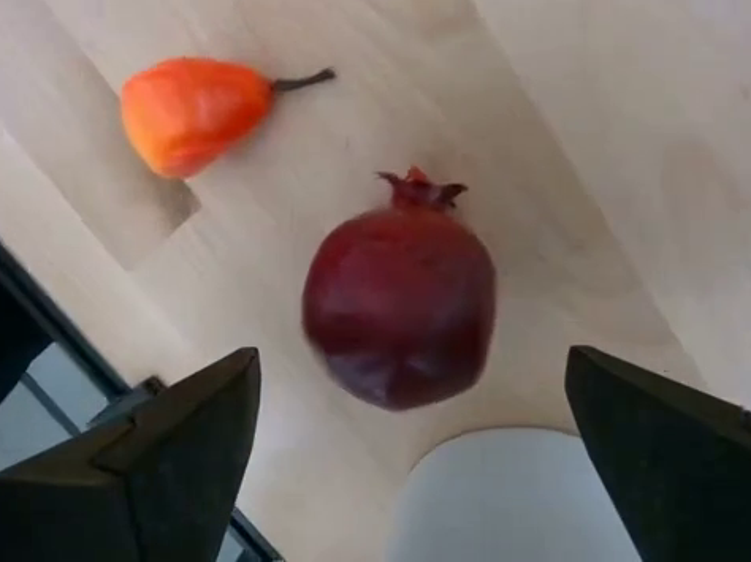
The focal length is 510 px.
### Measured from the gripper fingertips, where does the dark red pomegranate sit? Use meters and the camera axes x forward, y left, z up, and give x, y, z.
(-0.011, 0.004, 0.013)

